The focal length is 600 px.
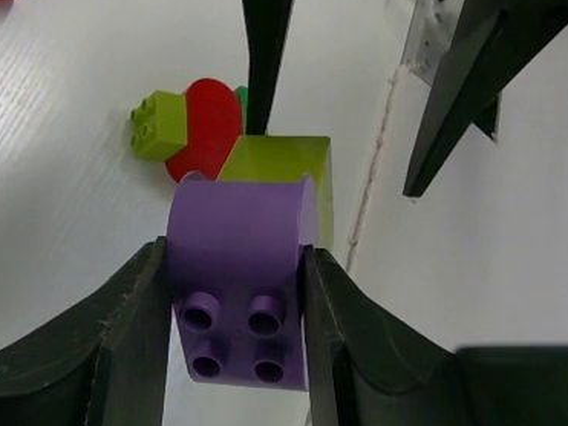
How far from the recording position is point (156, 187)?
352mm

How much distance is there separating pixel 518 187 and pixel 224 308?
499mm

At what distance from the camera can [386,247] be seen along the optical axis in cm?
44.8

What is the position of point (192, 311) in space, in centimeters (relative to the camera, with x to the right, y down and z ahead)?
(-2.2, 2.3, 14.1)

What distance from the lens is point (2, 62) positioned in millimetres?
317

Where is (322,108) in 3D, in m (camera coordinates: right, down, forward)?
(0.029, -0.080, 0.453)

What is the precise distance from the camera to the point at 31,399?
58mm

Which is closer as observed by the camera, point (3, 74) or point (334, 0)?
point (3, 74)

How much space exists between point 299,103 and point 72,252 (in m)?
0.20

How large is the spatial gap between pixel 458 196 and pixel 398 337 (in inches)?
17.68

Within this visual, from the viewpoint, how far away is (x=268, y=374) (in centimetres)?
14.8

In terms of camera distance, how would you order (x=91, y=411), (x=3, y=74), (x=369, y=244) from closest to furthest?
(x=91, y=411) → (x=3, y=74) → (x=369, y=244)

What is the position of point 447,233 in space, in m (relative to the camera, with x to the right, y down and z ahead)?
(0.133, 0.016, 0.494)

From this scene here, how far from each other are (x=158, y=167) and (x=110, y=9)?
4.15 inches

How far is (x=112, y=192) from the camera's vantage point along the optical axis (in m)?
0.34

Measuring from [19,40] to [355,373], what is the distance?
1.045 feet

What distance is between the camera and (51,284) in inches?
11.90

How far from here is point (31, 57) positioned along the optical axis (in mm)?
327

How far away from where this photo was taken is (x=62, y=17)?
34.5 centimetres

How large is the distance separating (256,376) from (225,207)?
0.04 metres

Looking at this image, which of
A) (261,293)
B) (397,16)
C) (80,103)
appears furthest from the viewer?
(397,16)

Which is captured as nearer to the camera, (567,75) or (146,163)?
(146,163)

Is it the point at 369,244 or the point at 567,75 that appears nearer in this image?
the point at 369,244
